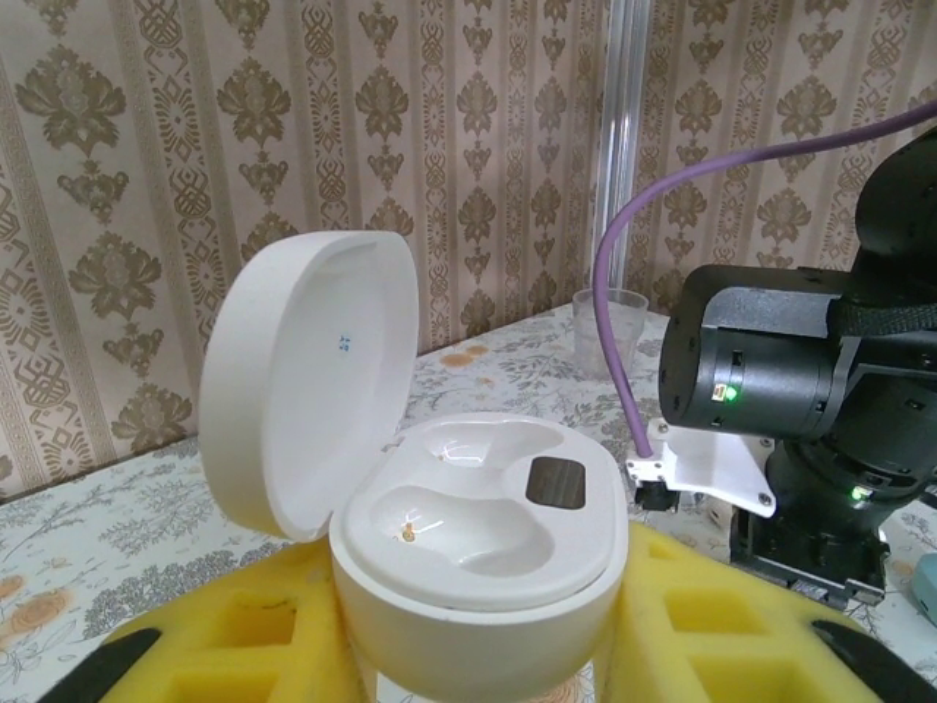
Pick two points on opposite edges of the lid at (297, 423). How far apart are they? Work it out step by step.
True size ≈ 3.7 cm
Endpoints: (276, 534), (334, 232)
Size in the image = √((334 - 276)² + (534 - 232)²) = 308 px
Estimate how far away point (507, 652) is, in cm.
6.1
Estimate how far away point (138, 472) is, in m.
0.487
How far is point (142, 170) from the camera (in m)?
0.467
